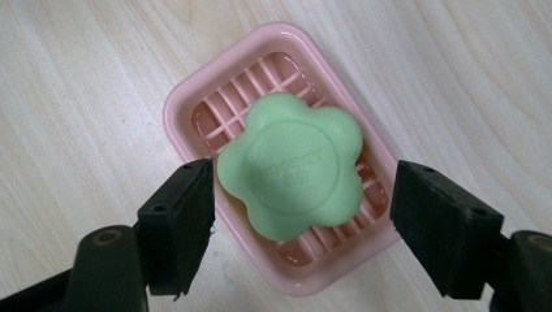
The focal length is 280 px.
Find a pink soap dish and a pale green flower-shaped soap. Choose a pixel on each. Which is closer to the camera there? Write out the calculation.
Pink soap dish: pixel (275, 61), depth: about 15.0 cm
Pale green flower-shaped soap: pixel (287, 165), depth: about 11.6 cm
Depths: 11.6 < 15.0
Answer: pale green flower-shaped soap
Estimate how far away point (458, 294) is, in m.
0.070
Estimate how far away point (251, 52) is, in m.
0.139
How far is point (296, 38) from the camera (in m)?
0.135
